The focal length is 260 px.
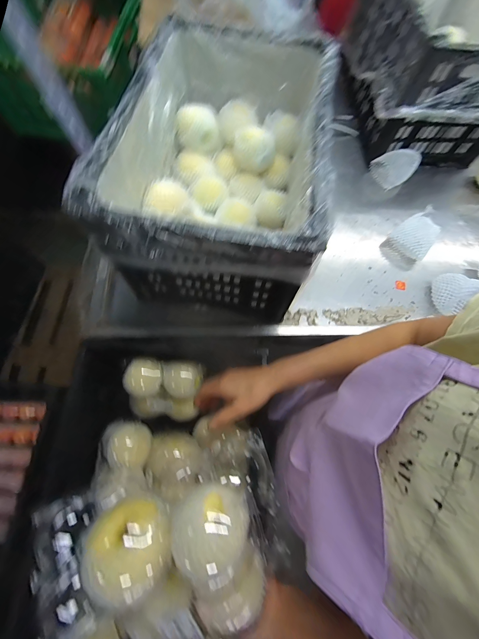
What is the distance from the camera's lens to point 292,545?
41.1cm

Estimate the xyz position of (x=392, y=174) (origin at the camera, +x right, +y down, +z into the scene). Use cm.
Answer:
(44.0, -41.7, 72.4)

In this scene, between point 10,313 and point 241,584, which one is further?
point 10,313

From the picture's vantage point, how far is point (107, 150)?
1.225 feet

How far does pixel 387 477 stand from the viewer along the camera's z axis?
22.6 centimetres

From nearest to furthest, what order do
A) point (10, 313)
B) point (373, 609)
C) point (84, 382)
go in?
point (373, 609), point (84, 382), point (10, 313)

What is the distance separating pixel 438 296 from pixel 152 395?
0.714 meters

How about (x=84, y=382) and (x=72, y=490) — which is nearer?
(x=72, y=490)

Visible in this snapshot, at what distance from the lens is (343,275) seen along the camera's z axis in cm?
64.2

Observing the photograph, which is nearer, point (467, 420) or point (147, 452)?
point (467, 420)

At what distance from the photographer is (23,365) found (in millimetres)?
1228

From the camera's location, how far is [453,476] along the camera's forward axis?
18.1cm

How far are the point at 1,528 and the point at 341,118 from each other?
152.9cm

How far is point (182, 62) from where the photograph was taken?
524mm

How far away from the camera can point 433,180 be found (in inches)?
31.41

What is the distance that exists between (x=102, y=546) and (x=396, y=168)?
3.242ft

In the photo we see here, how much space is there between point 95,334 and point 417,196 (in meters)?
0.973

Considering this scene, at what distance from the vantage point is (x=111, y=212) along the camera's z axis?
1.066ft

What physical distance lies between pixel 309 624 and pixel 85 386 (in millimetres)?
605

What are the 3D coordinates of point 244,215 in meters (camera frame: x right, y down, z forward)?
(0.011, -0.230, 0.567)

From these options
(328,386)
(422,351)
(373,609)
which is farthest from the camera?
(328,386)

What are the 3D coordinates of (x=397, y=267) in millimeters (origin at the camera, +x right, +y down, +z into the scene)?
(409, -136, 656)

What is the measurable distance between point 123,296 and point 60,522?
422 mm
